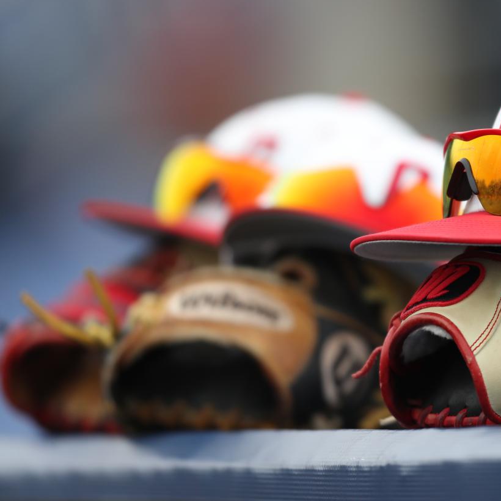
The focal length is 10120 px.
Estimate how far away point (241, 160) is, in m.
6.652
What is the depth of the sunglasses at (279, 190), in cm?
654.9
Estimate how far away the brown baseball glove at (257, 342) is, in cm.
646.9
